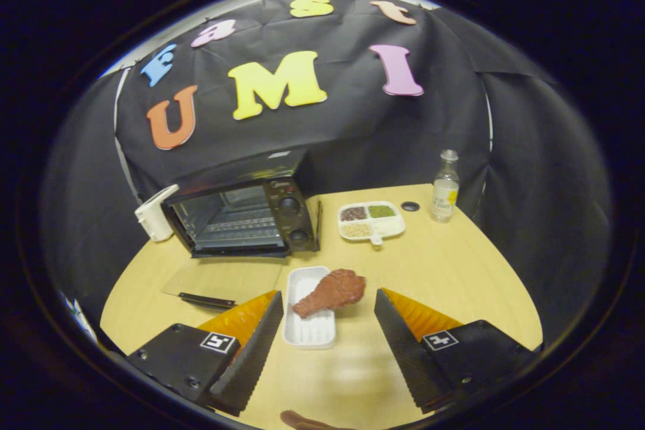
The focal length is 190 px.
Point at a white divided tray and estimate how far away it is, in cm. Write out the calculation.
Pixel: (386, 226)
Opposite edges: (338, 223), (404, 223)
Size in pixels = 404 - 338 = 66 px
Real size ≈ 16.2 cm
Distance from the camera = focal length × real size / size in pixels = 190 × 16.2 / 66 = 46.6 cm
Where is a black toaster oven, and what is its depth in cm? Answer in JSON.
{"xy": [242, 212], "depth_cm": 52.1}
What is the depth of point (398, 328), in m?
0.087
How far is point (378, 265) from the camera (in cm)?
35.3
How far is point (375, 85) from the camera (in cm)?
51.1
